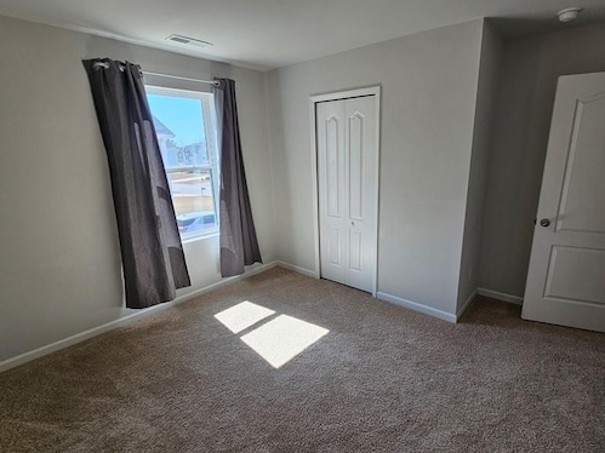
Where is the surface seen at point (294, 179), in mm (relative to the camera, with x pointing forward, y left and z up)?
(3711, 75, 541)

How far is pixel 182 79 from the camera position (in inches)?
121

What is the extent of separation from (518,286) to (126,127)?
3.72 metres

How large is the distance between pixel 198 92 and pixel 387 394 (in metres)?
3.13

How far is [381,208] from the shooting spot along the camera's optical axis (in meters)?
2.92

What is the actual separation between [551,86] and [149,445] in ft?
12.2

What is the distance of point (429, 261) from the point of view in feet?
8.77

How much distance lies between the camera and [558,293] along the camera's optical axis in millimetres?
2421

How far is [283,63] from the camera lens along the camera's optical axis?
3.36 meters

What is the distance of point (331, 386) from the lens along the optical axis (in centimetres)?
200

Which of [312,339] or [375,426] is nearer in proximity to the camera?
[375,426]

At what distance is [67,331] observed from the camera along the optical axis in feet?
8.73

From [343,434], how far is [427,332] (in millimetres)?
1197

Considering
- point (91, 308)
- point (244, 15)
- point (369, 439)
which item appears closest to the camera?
point (369, 439)

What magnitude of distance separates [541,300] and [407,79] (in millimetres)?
2190

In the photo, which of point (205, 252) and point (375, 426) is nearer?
point (375, 426)

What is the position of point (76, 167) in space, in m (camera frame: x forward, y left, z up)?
(2.56, 1.70, 0.44)

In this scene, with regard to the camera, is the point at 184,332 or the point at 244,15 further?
the point at 184,332

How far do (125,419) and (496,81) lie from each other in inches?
142

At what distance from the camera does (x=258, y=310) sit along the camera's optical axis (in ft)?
9.97

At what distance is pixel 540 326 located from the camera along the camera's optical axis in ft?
8.04

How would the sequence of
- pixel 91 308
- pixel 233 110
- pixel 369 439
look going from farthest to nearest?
pixel 233 110 → pixel 91 308 → pixel 369 439

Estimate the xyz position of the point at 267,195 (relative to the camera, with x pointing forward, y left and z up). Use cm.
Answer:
(397, 41, 38)
